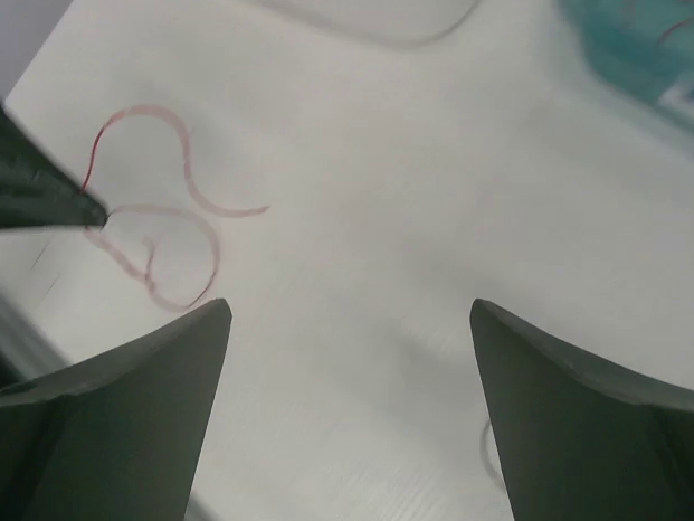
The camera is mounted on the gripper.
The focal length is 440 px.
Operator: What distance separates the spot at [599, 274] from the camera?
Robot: 33 cm
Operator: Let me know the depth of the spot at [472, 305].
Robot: 35 cm
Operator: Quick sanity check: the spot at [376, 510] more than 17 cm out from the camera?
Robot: yep
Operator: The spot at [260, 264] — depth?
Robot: 42 cm
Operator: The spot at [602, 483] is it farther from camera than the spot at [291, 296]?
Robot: nope
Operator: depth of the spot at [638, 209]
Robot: 34 cm
